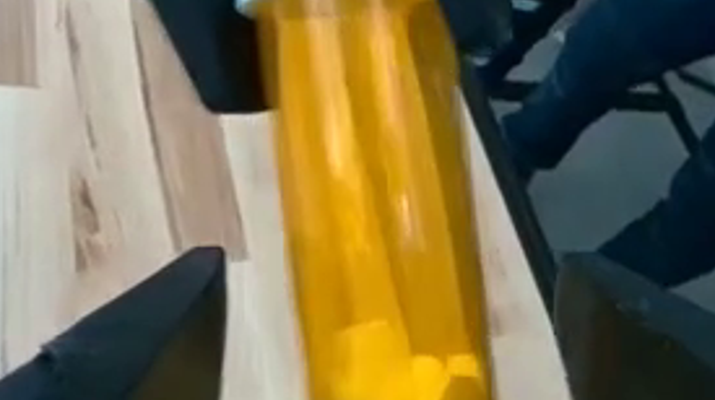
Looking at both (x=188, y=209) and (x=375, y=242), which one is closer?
(x=375, y=242)

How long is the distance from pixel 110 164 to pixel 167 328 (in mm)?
365

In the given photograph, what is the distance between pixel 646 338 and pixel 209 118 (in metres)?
0.407

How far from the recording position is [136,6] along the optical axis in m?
0.490

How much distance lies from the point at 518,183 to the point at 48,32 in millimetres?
306

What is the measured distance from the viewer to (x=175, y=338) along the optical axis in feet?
0.258

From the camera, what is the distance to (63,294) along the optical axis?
0.382 meters

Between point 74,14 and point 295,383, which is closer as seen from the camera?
point 295,383

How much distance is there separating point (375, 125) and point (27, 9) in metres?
0.415

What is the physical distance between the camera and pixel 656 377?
84mm

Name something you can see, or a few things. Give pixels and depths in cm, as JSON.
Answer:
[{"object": "orange bottle", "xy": [365, 255], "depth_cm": 9.6}]

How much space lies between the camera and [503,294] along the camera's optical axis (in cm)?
50.2

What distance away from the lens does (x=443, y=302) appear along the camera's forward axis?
9.6 cm

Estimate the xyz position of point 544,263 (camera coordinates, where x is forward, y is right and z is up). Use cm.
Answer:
(52.9, 11.5, -3.9)

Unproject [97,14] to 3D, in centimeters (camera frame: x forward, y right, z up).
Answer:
(47.4, -15.0, 10.7)

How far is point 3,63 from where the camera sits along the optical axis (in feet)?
1.406

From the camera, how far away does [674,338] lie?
0.082 meters
